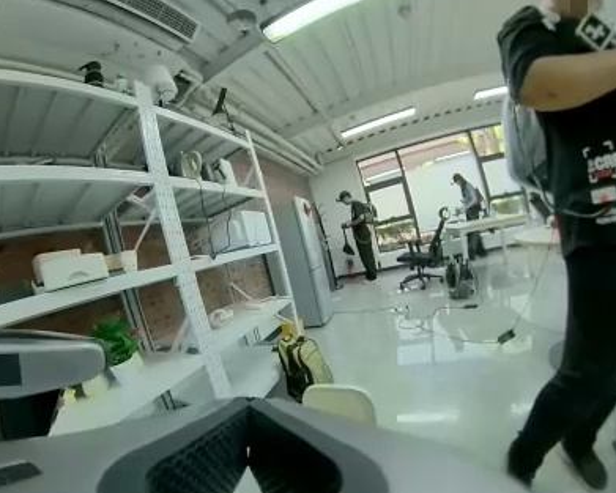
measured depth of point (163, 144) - 52 inches.
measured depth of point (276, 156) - 151 inches.
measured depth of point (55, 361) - 3 inches.
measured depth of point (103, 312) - 38 inches.
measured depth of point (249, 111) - 118 inches.
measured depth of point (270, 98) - 113 inches.
